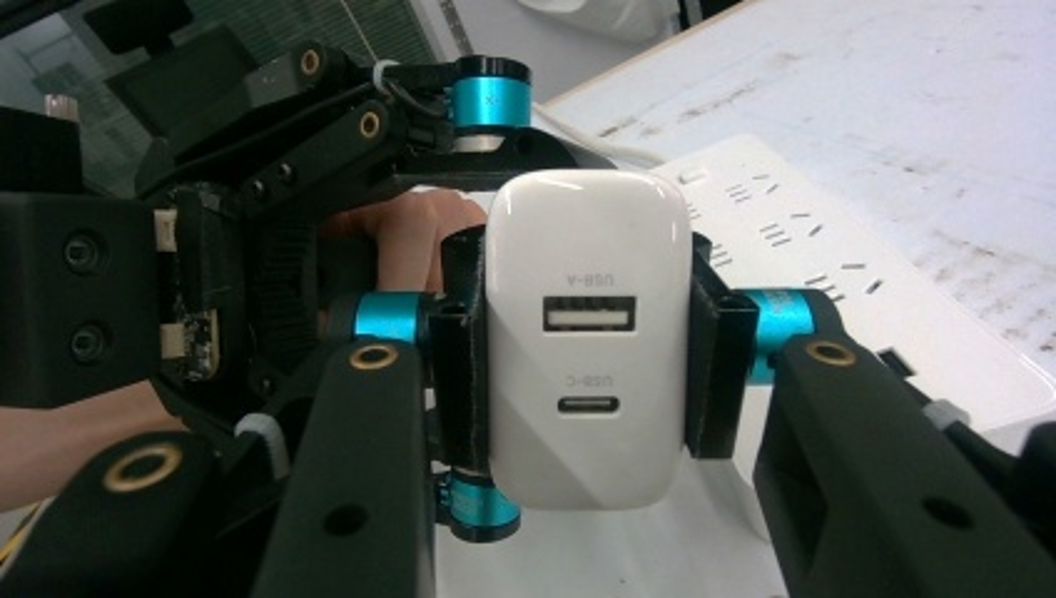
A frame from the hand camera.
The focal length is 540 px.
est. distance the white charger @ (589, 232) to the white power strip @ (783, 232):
0.178 meters.
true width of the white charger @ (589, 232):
0.033 meters.
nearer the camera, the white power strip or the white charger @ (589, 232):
The white charger.
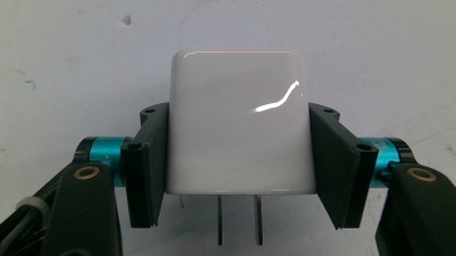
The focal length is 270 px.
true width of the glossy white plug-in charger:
0.041 meters.
